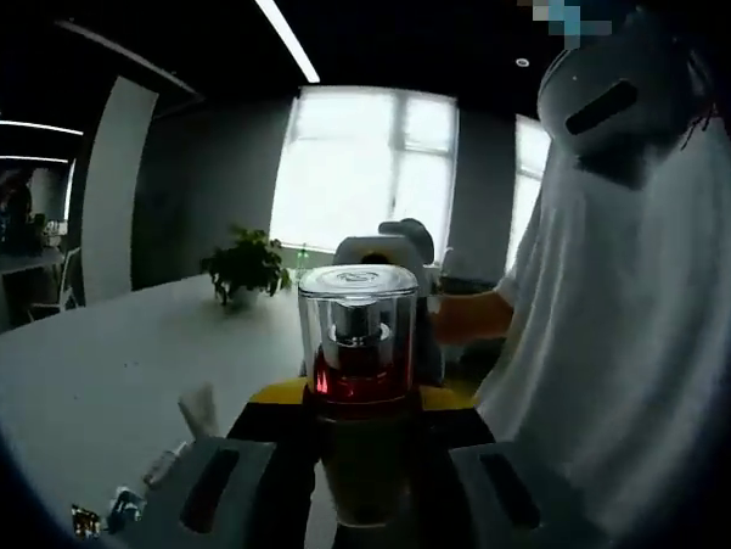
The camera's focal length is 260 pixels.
pixel (344, 331) or the plant @ (247, 268) in front - pixel (344, 331)
estimated 3D distance, the plant @ (247, 268) to pixel (344, 331) - 3.3 ft
pixel (213, 412)–pixel (172, 152) distance - 12.0 ft
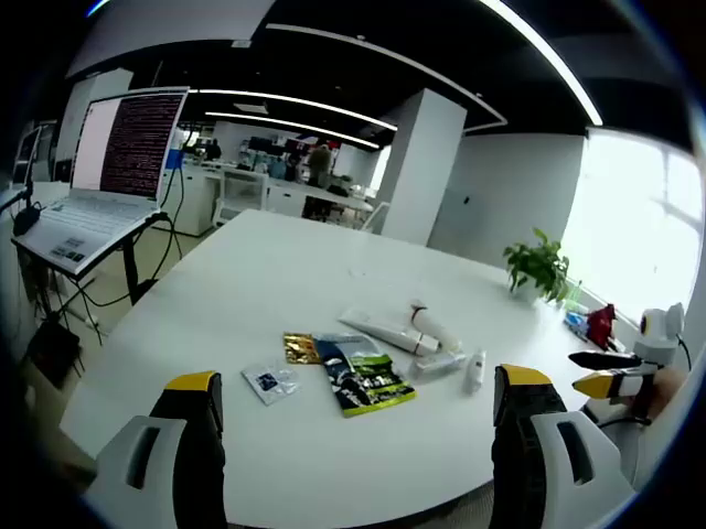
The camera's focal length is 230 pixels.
the gold sachet @ (300, 348) or pixel (384, 226) in front - the gold sachet @ (300, 348)
estimated 3D distance, pixel (361, 234) to the gold sachet @ (300, 348) - 3.0 ft
pixel (426, 278)–pixel (531, 181) distance - 8.6 ft
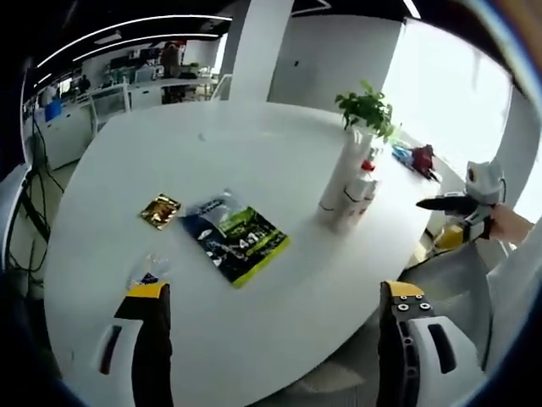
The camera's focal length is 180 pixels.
pixel (379, 114) or the green packet @ (235, 240) in front - the green packet @ (235, 240)
estimated 3D distance, the green packet @ (235, 240) to pixel (208, 214) - 0.2 ft
pixel (299, 128)–pixel (182, 67) distance - 11.1 ft
